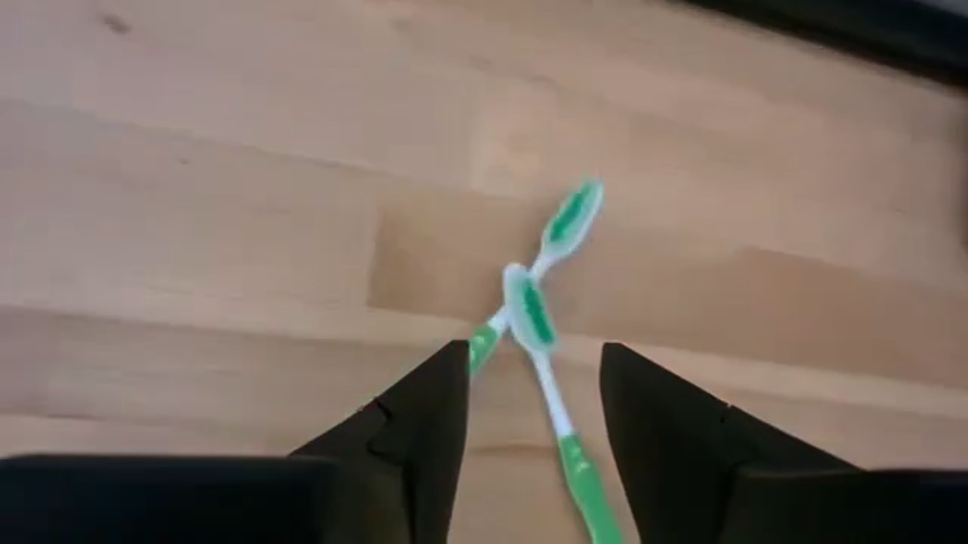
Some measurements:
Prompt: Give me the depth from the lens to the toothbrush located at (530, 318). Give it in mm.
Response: 173

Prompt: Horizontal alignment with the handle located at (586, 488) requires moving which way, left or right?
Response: right

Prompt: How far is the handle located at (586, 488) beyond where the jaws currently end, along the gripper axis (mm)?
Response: 42

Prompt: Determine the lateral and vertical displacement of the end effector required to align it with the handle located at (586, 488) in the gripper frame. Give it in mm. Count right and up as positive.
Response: [25, -76]

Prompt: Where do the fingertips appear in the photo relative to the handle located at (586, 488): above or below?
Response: above

